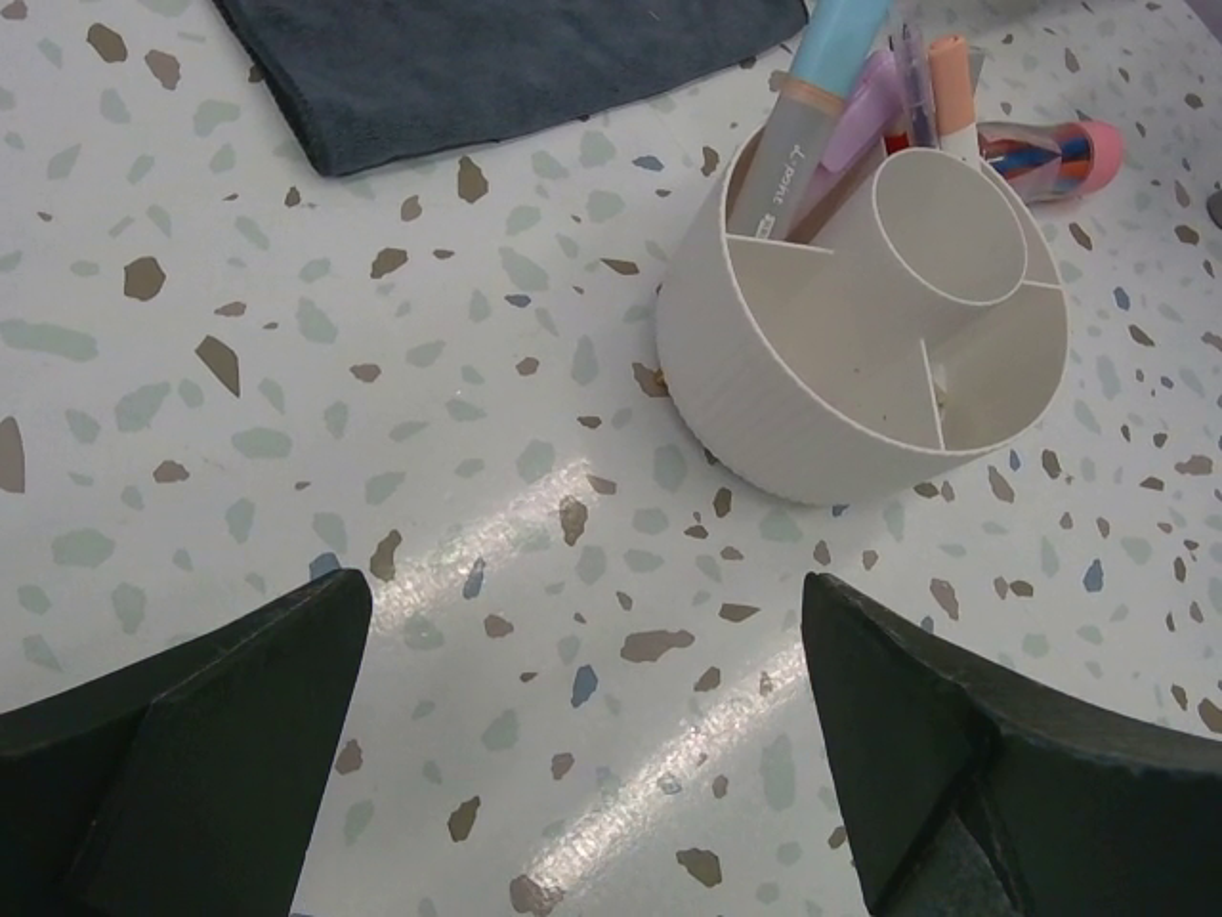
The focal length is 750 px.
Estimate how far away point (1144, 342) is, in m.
0.441
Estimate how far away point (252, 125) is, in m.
0.315
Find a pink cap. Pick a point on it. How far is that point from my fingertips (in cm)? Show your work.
Where the fingertips would meet: pixel (581, 587), depth ≈ 14.8 cm
Pink cap: pixel (1104, 138), depth ≈ 42.2 cm
Forward = object depth - fingertip depth = 42.2 - 14.8 = 27.4 cm
Right of the fingertips ≈ 28.4 cm
Down from the fingertips ≈ -21.1 cm
Total distance = sqrt(forward^2 + right^2 + down^2) = sqrt(27.4^2 + 28.4^2 + (-21.1)^2) = 44.7 cm
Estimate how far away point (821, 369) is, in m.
0.293
